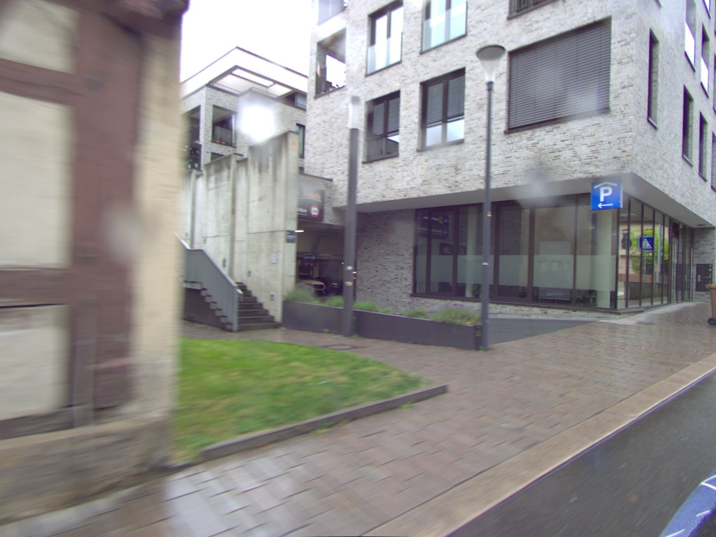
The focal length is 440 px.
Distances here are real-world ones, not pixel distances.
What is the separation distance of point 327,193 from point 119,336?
12.3 m

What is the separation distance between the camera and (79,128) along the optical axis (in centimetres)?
275

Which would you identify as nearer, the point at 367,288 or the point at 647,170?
the point at 647,170

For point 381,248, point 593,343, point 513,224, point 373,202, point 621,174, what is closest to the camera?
point 593,343

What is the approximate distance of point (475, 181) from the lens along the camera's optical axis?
541 inches

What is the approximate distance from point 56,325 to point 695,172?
1947cm

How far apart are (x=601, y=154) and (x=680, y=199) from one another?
5.44 m

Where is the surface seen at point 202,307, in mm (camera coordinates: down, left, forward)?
(1088, 4547, 13057)

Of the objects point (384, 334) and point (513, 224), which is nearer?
point (384, 334)

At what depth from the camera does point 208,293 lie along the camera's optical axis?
12519mm

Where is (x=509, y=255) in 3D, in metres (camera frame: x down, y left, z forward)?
(-0.69, -8.60, 25.28)

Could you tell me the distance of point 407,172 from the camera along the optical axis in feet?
51.5

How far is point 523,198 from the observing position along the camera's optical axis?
14884mm

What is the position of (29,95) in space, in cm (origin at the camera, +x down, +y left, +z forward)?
(-97, 192, 259)

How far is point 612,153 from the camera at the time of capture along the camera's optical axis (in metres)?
11.0

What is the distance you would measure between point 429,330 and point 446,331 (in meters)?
0.38

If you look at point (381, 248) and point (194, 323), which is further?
point (381, 248)

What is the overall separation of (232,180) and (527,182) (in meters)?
9.26

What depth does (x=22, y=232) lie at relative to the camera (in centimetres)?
259

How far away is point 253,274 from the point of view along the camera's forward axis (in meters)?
13.5

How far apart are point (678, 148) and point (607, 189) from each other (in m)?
4.66

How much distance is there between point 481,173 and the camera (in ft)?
44.6

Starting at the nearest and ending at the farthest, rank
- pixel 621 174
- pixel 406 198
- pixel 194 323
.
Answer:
pixel 621 174 < pixel 194 323 < pixel 406 198
